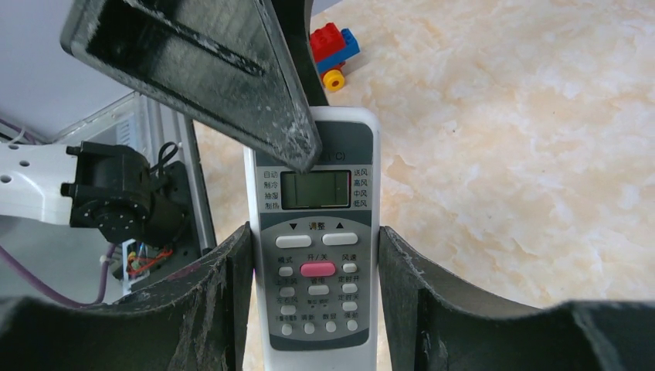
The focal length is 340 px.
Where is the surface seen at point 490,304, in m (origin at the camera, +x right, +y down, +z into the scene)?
(0.034, 0.024, 0.069)

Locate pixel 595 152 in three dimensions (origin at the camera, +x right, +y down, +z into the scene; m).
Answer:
(0.268, -0.035, 0.330)

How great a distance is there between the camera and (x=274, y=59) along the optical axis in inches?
4.30

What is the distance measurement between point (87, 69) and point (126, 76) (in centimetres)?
56.8

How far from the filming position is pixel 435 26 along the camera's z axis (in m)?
0.460

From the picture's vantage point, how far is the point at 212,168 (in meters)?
0.475

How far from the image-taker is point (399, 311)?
10.5 centimetres

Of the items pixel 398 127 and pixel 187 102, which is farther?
pixel 398 127

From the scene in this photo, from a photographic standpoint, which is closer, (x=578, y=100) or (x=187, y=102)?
(x=187, y=102)

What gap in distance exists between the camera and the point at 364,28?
0.499 metres

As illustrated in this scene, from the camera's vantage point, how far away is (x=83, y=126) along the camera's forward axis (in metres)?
0.608

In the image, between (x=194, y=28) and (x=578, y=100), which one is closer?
(x=194, y=28)

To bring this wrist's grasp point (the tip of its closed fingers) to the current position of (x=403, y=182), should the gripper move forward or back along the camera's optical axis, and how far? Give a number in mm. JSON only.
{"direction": "forward", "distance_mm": 230}

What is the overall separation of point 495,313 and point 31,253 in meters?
0.668

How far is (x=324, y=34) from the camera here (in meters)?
0.421

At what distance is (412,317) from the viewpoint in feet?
0.296

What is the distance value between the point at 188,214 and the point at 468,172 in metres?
0.349

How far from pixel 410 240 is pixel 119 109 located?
559 mm

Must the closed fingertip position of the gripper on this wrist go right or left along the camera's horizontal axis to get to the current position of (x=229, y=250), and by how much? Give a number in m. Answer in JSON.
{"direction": "left", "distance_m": 0.028}

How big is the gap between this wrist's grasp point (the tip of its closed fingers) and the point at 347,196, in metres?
0.028

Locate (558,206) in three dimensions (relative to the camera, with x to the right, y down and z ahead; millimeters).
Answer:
(223, 18, 320)

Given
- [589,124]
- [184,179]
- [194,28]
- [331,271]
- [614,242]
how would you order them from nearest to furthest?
[194,28]
[331,271]
[614,242]
[589,124]
[184,179]

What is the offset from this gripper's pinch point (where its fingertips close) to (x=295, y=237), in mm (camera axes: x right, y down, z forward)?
(-9, -1, -17)

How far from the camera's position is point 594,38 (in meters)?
0.380

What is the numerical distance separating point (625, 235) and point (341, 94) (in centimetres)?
34.2

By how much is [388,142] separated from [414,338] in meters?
0.336

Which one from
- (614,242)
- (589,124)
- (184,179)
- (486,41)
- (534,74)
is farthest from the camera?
(184,179)
